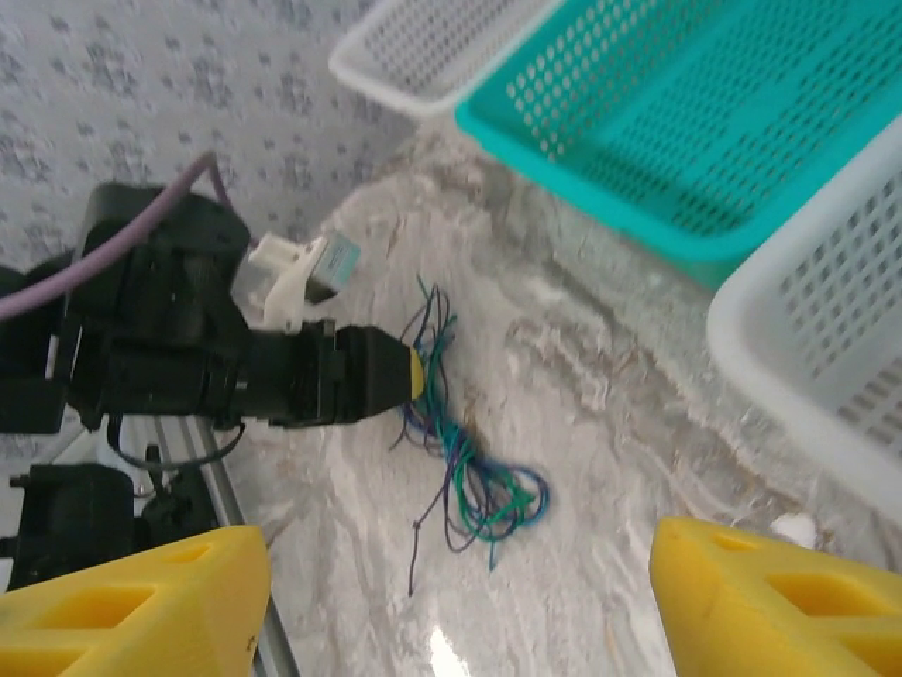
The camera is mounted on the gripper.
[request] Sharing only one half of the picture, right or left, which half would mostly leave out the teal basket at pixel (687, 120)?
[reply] left
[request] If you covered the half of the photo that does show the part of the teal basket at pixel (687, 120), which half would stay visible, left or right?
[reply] left
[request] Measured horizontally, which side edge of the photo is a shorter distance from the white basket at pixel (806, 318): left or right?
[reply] right
